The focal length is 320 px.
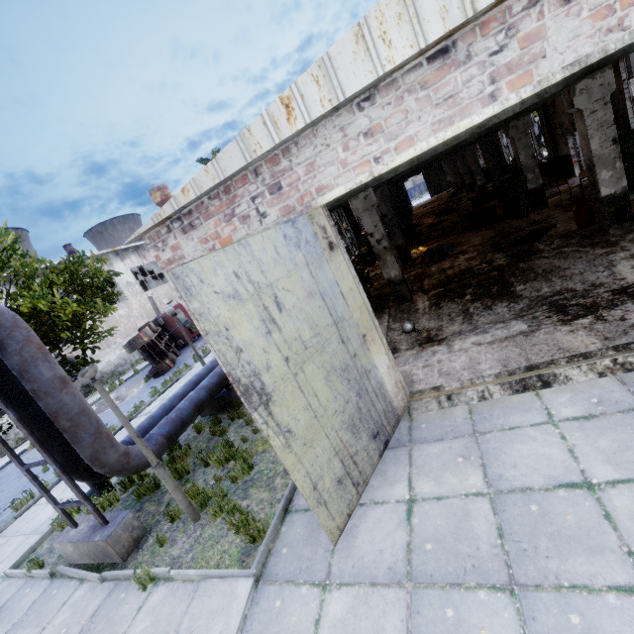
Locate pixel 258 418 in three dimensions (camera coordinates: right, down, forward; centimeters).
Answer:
(-65, 112, 349)

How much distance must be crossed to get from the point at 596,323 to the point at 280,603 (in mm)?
6553

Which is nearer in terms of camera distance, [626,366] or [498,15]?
[498,15]

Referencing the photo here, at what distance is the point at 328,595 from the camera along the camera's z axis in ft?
11.9

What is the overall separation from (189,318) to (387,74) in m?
23.3

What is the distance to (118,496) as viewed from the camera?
24.9 ft

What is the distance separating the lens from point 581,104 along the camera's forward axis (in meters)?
7.77

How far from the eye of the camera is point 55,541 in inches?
243

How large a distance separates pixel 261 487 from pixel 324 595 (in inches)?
96.2

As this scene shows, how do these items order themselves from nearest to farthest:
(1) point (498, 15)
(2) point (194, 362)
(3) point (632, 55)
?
(1) point (498, 15), (2) point (194, 362), (3) point (632, 55)

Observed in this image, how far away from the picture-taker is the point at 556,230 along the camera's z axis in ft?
35.2

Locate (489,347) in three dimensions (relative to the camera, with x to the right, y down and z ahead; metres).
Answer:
(3.48, 0.61, 6.39)

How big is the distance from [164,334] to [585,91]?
23931 mm

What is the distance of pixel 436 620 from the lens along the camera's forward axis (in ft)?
9.82

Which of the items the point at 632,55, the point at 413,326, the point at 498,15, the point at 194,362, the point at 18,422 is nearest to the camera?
the point at 498,15

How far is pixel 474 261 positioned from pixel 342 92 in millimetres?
9379

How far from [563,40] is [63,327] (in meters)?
10.7

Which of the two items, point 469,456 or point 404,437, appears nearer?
point 469,456

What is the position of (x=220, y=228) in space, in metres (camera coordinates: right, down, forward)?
(-1.72, -1.58, 5.64)

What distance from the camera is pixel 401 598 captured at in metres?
3.27

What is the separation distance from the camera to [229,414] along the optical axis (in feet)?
30.9

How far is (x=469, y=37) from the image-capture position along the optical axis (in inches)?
150

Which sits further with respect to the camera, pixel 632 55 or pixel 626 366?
pixel 632 55
